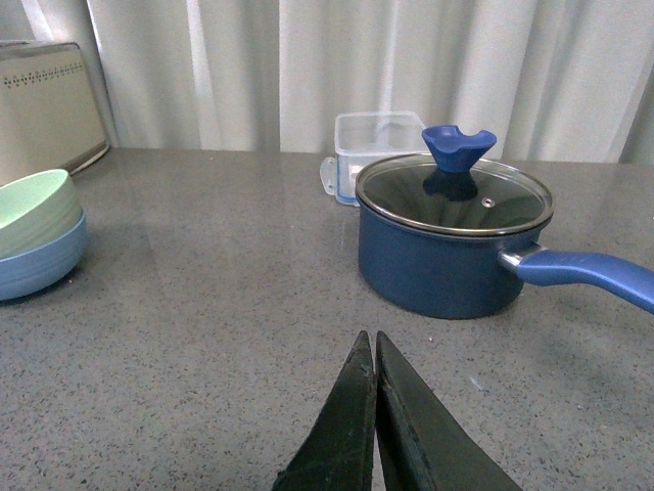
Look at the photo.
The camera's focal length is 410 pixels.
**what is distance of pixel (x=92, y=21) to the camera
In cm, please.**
63.5 centimetres

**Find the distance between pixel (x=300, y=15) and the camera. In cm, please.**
61.0 centimetres

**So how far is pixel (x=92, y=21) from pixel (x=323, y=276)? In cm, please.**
58.3 centimetres

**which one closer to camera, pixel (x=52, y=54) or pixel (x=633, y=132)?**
pixel (x=52, y=54)

